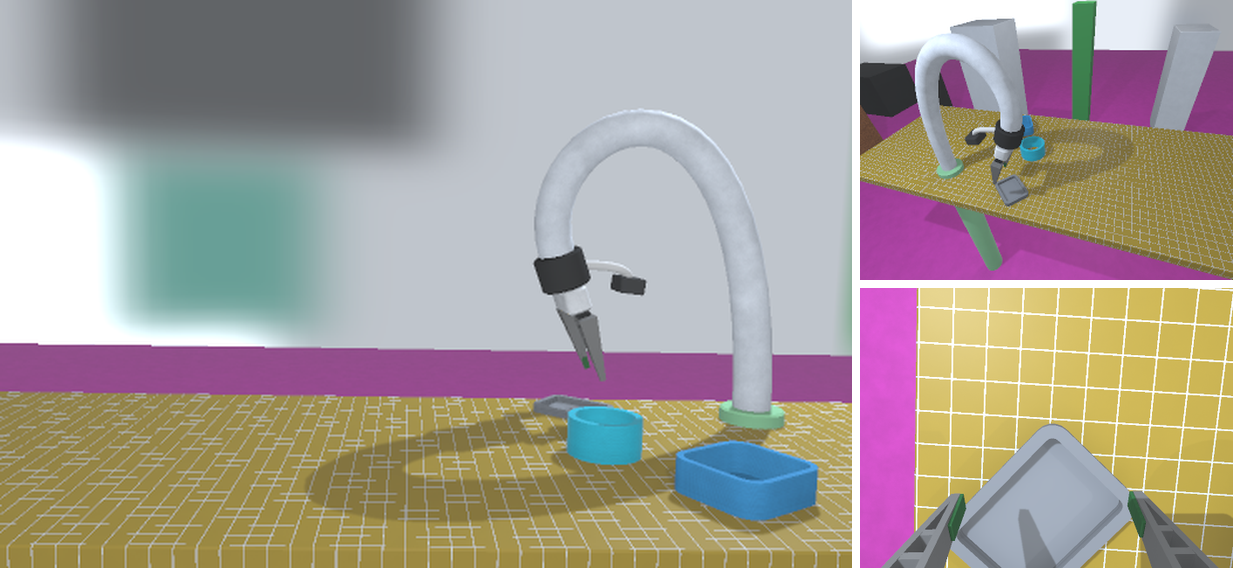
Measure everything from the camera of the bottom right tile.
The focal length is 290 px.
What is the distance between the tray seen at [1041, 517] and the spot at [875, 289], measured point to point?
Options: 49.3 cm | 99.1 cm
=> 99.1 cm
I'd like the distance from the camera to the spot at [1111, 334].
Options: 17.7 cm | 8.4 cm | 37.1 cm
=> 17.7 cm
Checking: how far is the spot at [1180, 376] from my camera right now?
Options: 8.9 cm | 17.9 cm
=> 17.9 cm
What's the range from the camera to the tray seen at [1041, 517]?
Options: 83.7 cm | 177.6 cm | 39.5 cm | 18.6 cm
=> 18.6 cm
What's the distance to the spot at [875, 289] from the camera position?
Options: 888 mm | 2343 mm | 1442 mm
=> 888 mm
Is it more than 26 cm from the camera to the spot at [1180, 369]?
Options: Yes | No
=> No
